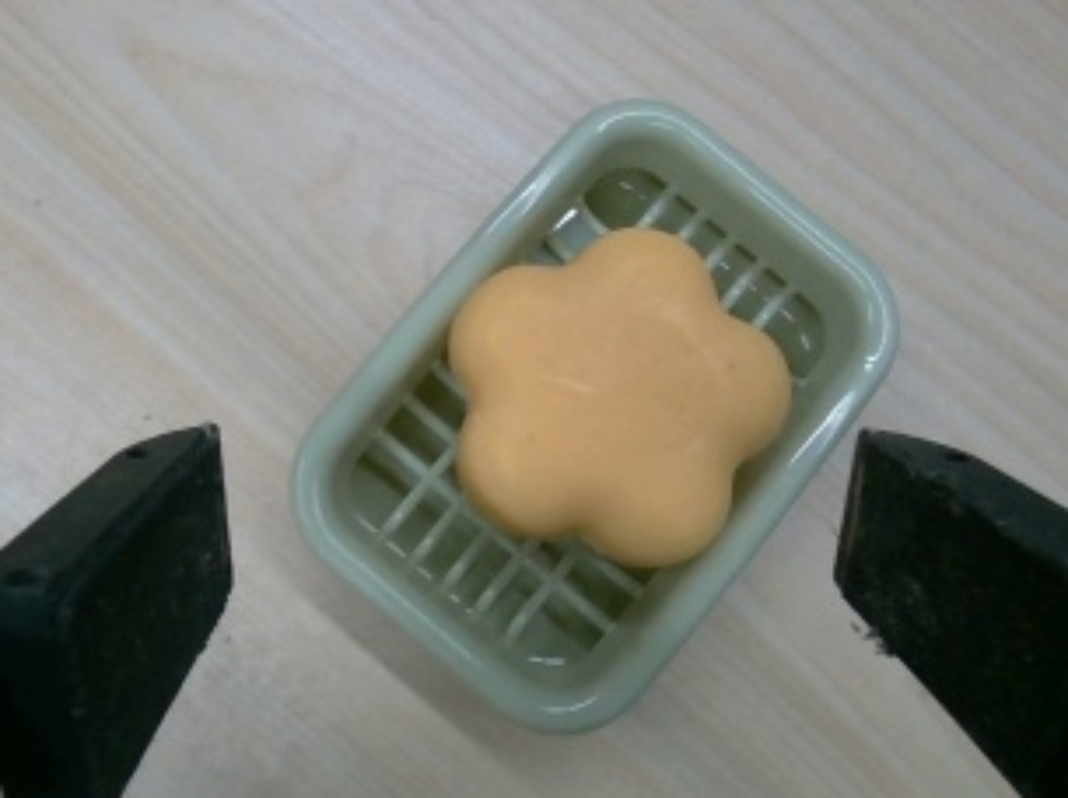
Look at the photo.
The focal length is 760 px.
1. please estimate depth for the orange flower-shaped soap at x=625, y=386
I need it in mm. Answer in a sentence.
The depth of the orange flower-shaped soap at x=625, y=386 is 135 mm.
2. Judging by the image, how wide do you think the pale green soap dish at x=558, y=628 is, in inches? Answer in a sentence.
From the image, the width of the pale green soap dish at x=558, y=628 is estimated at 3.3 in.
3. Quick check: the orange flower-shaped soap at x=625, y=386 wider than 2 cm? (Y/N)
Y
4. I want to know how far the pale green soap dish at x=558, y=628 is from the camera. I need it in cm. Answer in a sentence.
From the viewpoint of this photo, the pale green soap dish at x=558, y=628 is 16.2 cm away.
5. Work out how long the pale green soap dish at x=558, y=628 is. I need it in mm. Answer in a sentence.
In real life, the pale green soap dish at x=558, y=628 is about 119 mm long.
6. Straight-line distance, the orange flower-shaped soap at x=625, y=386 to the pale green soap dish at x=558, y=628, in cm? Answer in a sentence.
Going straight from the orange flower-shaped soap at x=625, y=386 to the pale green soap dish at x=558, y=628 covers 5.8 cm.
